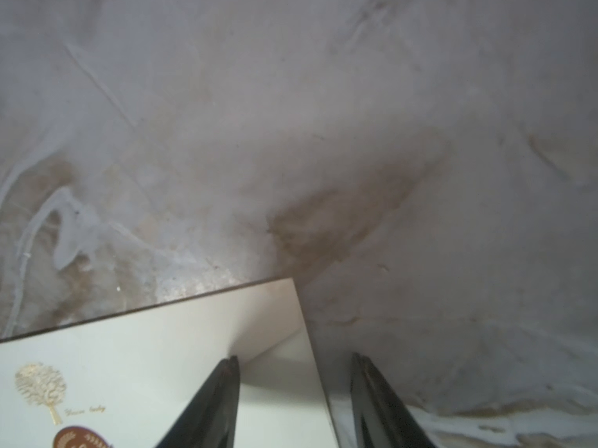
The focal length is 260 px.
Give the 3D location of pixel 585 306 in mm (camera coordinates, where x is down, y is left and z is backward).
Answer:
(24, -89, -84)

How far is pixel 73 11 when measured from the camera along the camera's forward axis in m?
0.077

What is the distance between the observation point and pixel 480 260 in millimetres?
83

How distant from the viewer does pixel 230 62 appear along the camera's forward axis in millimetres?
76

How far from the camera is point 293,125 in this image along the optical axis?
0.258 ft

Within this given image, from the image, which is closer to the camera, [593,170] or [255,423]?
[593,170]

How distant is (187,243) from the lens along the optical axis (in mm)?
90

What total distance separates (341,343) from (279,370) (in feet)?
0.083

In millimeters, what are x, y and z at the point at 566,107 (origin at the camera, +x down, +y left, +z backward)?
(-29, -72, -72)

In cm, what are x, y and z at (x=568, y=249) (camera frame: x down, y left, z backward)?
(0.7, -8.0, -8.0)

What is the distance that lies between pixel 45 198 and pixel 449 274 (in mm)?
139

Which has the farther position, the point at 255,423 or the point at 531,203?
the point at 255,423

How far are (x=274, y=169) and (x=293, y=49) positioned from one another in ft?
0.105

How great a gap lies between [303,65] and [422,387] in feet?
0.352

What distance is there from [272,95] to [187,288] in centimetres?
6.8

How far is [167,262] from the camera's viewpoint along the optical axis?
3.64 inches

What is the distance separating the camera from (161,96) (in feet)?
0.263

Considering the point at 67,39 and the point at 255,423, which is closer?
the point at 67,39

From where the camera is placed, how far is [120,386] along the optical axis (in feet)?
0.349

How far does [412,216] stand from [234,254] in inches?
2.31

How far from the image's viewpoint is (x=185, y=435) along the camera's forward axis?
0.202 feet
